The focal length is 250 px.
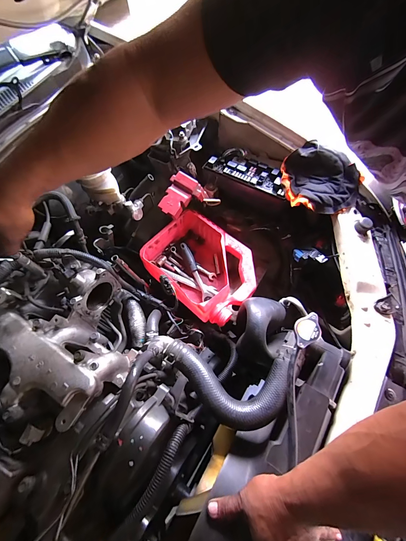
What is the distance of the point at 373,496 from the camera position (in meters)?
0.227

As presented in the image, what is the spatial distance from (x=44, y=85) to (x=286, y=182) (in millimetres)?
567

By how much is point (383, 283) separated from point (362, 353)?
15.2cm

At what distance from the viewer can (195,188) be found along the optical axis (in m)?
0.573

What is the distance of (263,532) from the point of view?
299 mm

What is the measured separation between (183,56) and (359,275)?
0.484m

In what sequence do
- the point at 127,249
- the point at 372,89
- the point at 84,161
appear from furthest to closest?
the point at 127,249 > the point at 84,161 > the point at 372,89

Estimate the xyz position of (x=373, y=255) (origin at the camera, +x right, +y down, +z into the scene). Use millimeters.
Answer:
(358, -31, 532)

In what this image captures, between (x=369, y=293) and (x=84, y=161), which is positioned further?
(x=369, y=293)

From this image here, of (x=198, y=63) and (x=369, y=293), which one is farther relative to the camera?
(x=369, y=293)

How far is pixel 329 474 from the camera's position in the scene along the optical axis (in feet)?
0.865

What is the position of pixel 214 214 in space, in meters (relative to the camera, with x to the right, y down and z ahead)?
(0.031, -0.153, 0.691)

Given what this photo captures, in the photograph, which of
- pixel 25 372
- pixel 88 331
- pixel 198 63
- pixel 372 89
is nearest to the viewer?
pixel 372 89

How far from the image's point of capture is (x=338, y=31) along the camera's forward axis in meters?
0.198

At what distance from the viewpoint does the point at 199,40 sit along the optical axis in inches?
8.83

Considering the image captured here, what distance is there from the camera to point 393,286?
525 millimetres

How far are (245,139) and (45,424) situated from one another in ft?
2.391

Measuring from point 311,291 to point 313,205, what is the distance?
0.216 metres

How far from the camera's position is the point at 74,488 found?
33.7cm

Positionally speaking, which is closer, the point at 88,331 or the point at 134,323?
the point at 88,331

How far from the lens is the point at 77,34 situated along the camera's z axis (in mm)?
623

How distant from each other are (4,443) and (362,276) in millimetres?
673

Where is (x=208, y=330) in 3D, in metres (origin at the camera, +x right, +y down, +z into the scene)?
(0.014, 0.155, 0.656)
